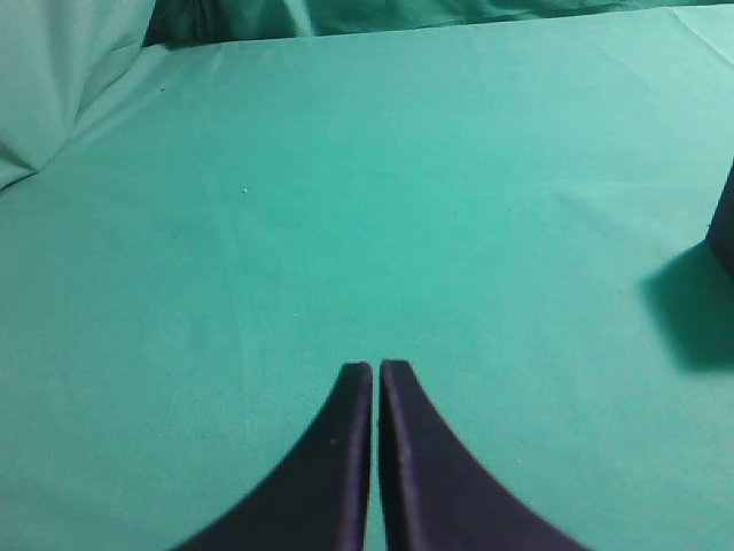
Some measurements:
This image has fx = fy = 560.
The camera is separated from pixel (427, 311) by thirty-one centimetres.
The range from the camera to pixel (707, 207) is thirty-six centimetres.
Along the camera's viewing axis, pixel (690, 51) is fifty-five centimetres out.
